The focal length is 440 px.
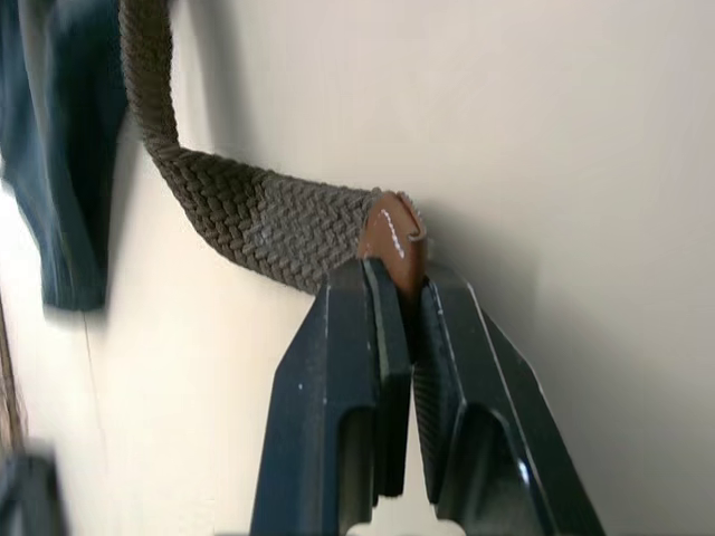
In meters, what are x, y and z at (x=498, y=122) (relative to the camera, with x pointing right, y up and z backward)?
(0.029, 0.029, -0.087)

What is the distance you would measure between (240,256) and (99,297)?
16.7 centimetres

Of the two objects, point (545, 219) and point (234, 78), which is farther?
point (234, 78)

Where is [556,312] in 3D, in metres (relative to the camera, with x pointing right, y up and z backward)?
(0.038, -0.009, -0.082)

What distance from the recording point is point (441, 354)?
6.7 cm

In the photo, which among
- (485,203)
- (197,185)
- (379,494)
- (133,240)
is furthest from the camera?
(133,240)

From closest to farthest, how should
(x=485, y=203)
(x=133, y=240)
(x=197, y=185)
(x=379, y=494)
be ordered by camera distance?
(x=379, y=494), (x=485, y=203), (x=197, y=185), (x=133, y=240)

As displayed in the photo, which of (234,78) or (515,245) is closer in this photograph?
(515,245)

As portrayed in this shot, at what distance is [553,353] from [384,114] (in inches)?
2.59

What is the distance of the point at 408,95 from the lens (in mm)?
101

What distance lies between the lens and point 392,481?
6.8 cm

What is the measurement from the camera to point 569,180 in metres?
0.079

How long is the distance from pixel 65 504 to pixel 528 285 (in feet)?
1.311

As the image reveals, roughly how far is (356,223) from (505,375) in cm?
6.1

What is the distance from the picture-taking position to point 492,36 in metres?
0.087

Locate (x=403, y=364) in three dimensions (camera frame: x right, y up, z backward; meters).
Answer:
(0.007, -0.014, -0.063)

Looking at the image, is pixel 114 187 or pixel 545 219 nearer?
pixel 545 219

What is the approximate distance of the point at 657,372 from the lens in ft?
0.238

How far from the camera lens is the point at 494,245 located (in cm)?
8.9

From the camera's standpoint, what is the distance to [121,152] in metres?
0.227

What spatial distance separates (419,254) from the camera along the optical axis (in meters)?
0.081

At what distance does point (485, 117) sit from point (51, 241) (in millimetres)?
290
